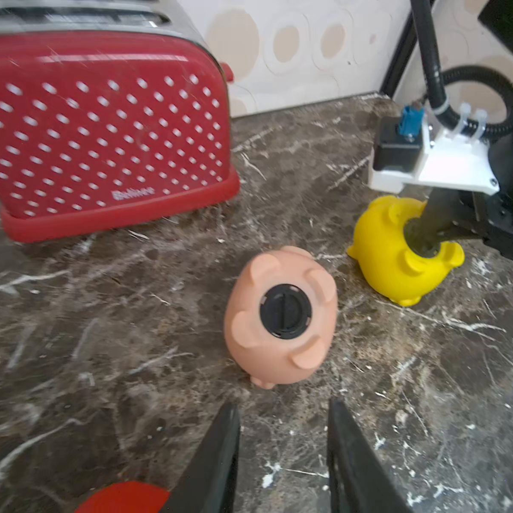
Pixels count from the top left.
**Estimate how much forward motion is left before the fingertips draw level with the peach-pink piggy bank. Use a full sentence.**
The peach-pink piggy bank lies ahead of the gripper tips, along the gripper axis, by 132 millimetres.

